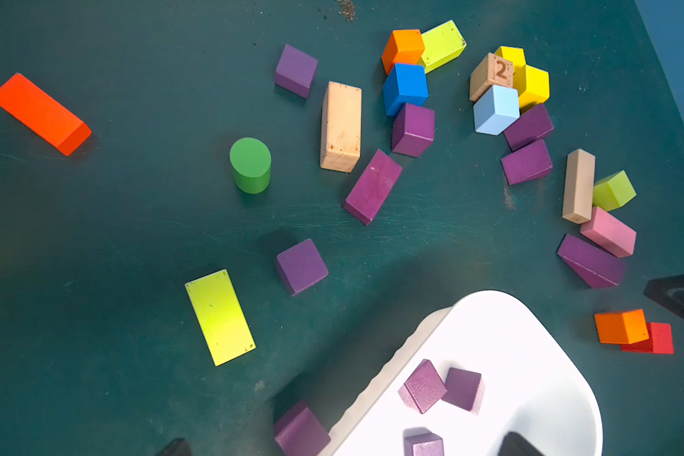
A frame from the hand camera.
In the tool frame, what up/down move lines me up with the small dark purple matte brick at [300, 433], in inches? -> Down 4.0 inches
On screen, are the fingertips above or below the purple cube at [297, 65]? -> Below
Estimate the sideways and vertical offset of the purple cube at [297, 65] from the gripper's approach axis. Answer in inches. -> Left 1.6 inches; up 4.5 inches
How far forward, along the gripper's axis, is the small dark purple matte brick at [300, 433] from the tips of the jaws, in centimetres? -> About 7.7 centimetres
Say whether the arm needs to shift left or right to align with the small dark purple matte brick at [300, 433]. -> Left
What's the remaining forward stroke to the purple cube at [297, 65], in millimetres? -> About 242 millimetres
